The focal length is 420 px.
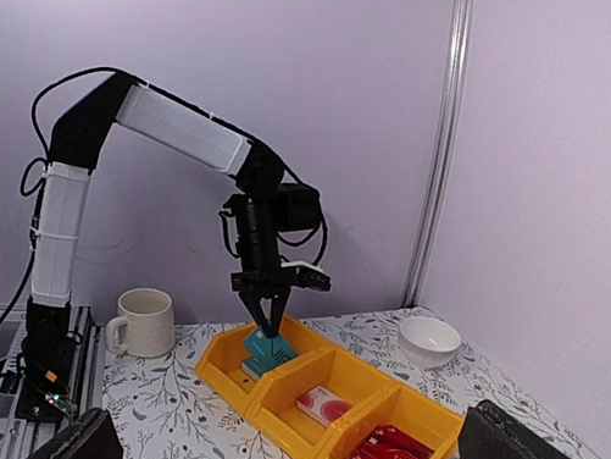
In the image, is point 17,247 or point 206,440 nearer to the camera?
point 206,440

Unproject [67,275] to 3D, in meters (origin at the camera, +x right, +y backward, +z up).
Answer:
(-0.305, -0.473, -0.060)

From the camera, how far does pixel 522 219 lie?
695 mm

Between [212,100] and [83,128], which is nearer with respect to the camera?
[83,128]

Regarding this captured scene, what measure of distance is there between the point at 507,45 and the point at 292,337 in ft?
2.237

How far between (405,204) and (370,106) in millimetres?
239

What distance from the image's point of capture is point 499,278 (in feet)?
2.450

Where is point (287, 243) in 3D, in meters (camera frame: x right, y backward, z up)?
(-0.035, -0.800, -0.027)

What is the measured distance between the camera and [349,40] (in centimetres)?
74.3

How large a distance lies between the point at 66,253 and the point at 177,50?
0.393 m

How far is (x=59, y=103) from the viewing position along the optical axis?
59.8cm

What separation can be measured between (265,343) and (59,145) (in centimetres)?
39.6

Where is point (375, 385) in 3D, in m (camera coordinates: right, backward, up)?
(0.102, -0.569, -0.224)

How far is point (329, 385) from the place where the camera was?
624 mm

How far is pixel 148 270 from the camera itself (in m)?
0.761

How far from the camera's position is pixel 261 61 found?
703 mm

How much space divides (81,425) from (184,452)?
1.531 feet

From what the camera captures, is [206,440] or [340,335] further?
[340,335]

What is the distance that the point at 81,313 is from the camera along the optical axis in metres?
0.713

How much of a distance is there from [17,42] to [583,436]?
45.52 inches

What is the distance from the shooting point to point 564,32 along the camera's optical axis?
22.49 inches

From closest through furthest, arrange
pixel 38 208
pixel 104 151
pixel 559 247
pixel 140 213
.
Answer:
pixel 38 208, pixel 559 247, pixel 104 151, pixel 140 213

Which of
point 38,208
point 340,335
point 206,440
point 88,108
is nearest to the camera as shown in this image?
point 88,108
